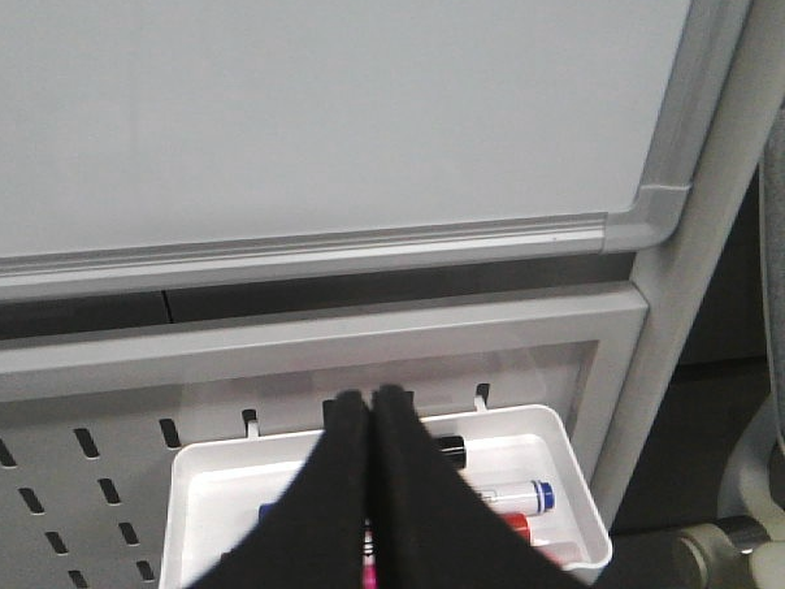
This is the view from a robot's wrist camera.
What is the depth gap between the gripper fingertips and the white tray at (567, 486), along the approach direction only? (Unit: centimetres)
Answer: 15.9 centimetres along the approach axis.
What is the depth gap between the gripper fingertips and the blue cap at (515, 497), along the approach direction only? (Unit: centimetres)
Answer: 15.4 centimetres along the approach axis.
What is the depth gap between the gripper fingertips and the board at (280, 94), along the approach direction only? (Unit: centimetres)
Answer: 12.1 centimetres along the approach axis.
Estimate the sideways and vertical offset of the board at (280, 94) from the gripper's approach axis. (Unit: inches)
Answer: The in-plane displacement from the gripper axis to the board at (280, 94) amounts to 1.2 inches to the left and 1.9 inches up.
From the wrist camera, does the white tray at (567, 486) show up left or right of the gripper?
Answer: Confirmed: right.
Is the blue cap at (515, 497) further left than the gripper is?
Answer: no
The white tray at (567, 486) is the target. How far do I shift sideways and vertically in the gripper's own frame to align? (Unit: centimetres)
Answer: Go 9.7 centimetres to the right and 14.4 centimetres down.
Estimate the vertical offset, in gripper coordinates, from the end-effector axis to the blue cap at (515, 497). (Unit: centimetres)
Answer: In gripper coordinates, the vertical correction needed to align with the blue cap at (515, 497) is 14.6 centimetres down.
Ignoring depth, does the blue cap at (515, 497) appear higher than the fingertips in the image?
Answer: No.
